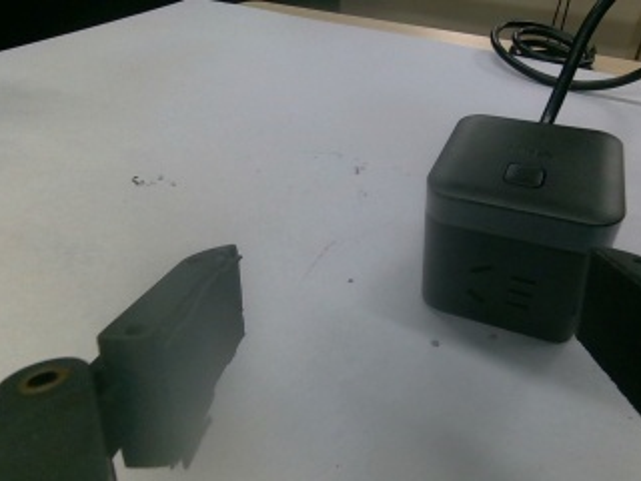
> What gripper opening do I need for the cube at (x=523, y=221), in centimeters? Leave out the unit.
5.5
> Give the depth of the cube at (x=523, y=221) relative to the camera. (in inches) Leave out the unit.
5.1
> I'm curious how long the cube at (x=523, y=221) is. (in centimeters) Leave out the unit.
7.9
